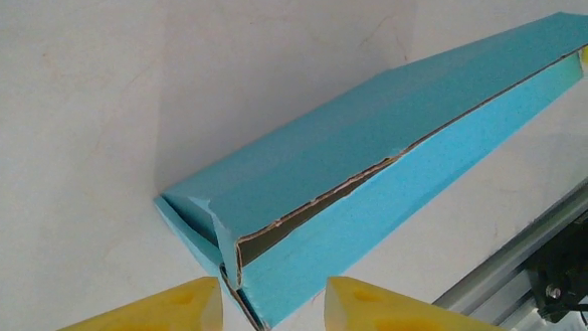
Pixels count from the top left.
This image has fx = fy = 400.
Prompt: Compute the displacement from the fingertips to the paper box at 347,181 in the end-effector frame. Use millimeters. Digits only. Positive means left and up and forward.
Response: (-25, 4, 48)

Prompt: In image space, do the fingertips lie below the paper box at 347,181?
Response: yes

